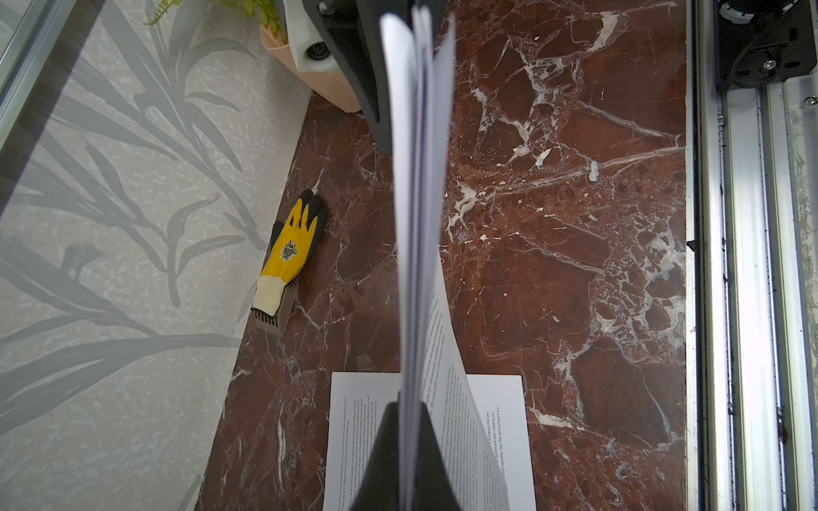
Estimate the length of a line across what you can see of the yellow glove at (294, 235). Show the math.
Physical size ≈ 23.3 cm
Edges: (261, 311), (313, 195)
Size in pixels = √((313 - 261)² + (311 - 195)²) = 127 px
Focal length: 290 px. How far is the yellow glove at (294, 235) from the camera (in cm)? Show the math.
Depth = focal length × physical size / size in pixels = 290 × 23.3 / 127 = 53.2 cm
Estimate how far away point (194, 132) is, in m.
0.546
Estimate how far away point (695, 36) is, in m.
0.354
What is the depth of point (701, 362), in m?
0.283
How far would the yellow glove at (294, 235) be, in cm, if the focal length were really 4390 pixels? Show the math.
Depth = focal length × physical size / size in pixels = 4390 × 23.3 / 127 = 805.4 cm
